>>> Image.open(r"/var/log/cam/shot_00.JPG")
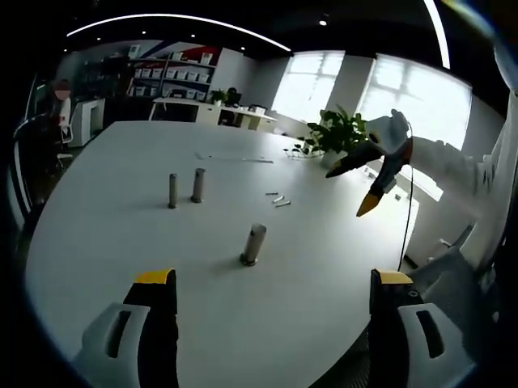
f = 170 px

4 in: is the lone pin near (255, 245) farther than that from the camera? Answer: yes
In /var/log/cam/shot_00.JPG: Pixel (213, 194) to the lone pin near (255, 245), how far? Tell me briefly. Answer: Around 7.4 in.
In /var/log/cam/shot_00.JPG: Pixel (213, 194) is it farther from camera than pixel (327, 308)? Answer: yes
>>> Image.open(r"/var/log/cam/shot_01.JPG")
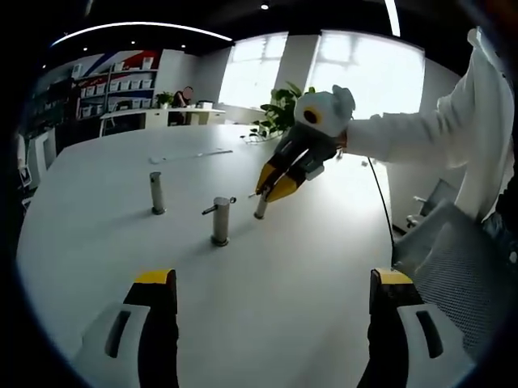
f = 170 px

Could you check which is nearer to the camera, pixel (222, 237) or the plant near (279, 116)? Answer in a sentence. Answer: Pretty sure it's pixel (222, 237).
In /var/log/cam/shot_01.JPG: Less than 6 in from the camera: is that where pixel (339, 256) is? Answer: no
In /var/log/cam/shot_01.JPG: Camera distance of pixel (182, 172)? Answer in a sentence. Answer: I'd say 14.7 in.
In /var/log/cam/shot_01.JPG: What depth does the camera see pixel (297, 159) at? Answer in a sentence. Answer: The depth is 11.1 in.
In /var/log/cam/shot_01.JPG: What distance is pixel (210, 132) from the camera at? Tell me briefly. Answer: Roughly 32.9 in from the viewpoint.
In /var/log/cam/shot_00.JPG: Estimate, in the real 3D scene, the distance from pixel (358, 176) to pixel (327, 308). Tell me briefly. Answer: Close to 41.1 in.
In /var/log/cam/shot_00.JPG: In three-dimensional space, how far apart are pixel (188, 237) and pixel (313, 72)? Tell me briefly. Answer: 160.4 in
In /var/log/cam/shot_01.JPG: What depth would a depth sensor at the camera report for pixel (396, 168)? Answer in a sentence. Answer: It's about 72.8 in away.
